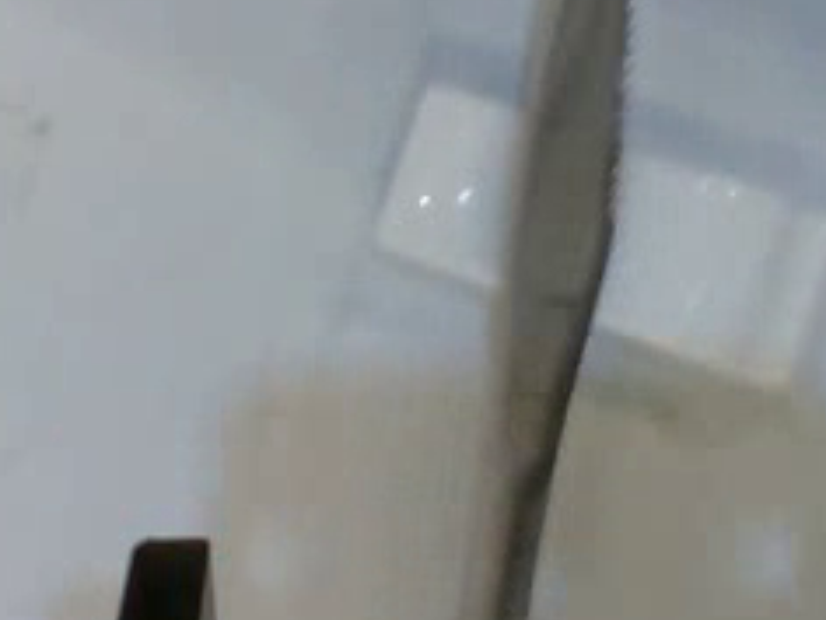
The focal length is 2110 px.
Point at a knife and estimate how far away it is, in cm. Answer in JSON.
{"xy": [579, 47], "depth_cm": 36.9}
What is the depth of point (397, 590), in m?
0.372
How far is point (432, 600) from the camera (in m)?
0.370
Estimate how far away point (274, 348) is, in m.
0.383
